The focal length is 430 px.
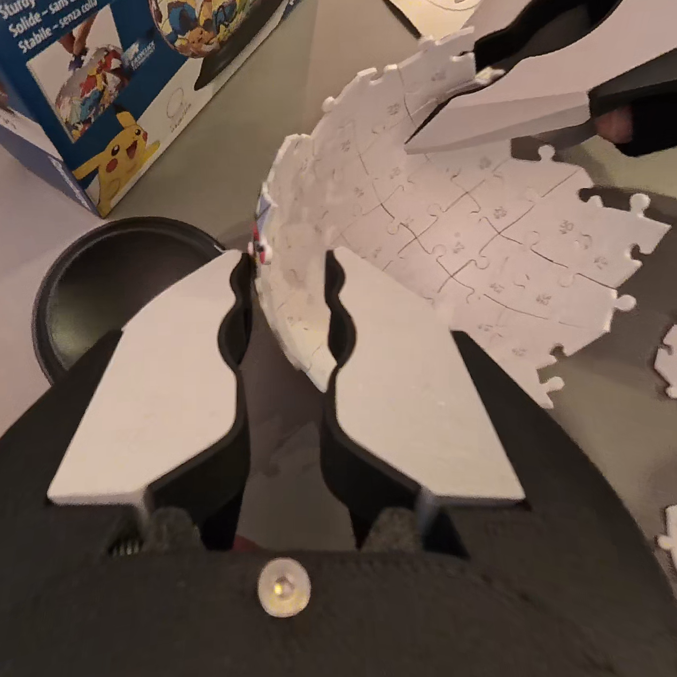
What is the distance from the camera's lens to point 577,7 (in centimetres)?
15.2

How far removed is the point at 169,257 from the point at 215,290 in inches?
3.40

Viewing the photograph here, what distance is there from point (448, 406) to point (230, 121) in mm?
187

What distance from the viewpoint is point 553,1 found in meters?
0.148

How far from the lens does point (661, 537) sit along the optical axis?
22.5 centimetres

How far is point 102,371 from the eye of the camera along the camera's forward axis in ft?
0.258

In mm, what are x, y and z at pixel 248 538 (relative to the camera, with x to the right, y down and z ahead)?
(-38, 79, 180)

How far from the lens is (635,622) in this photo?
0.058 meters

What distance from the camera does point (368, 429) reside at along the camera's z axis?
0.245ft

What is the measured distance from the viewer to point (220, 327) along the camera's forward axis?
0.300ft

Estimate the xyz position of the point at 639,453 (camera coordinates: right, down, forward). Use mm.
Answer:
(138, 51, 231)

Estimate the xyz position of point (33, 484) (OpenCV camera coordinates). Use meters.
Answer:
(-0.046, 0.021, 0.061)

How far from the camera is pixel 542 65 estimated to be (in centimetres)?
14.3

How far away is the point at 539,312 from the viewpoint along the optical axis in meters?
0.182
